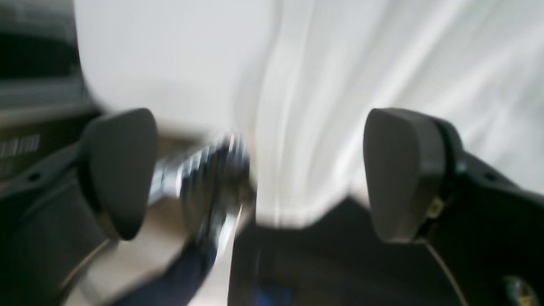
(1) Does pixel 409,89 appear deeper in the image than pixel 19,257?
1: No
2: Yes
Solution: 2
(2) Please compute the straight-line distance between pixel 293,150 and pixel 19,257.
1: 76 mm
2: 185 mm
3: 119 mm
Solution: 2
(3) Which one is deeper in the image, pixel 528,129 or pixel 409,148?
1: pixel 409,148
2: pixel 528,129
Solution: 2
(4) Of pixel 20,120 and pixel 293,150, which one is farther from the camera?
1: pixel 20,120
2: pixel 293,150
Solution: 1
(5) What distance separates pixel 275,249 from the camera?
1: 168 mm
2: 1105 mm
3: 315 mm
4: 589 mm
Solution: 4
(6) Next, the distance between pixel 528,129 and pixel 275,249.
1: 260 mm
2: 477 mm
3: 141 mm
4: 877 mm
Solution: 2
